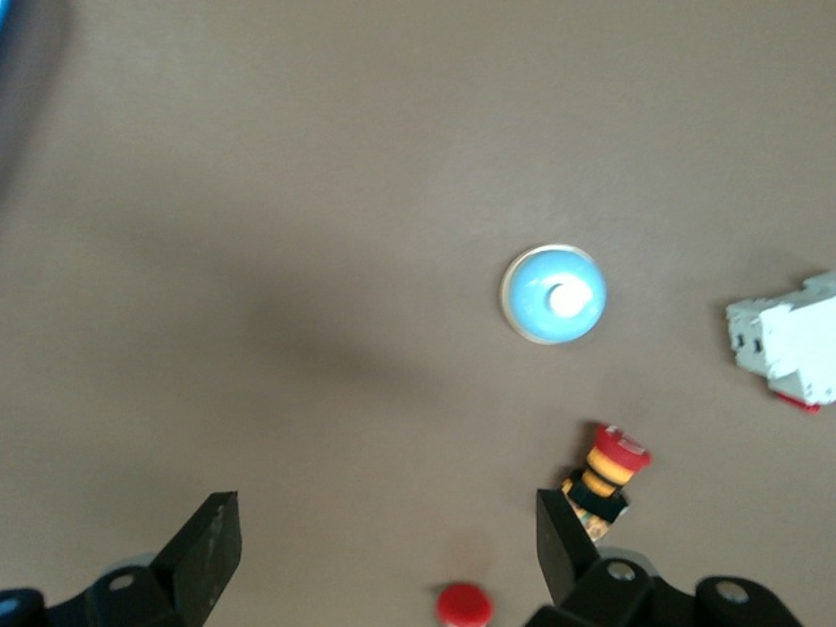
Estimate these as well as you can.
Question: Which would be the incorrect pick if the instruction was 'take the one on the right in this view', the red push button seen at (464, 604) or the white breaker?
Answer: the red push button

Question: Does nudging the white breaker toward the right edge of the picture mean closing in on the red push button seen at (464, 604) sideways?
Answer: no

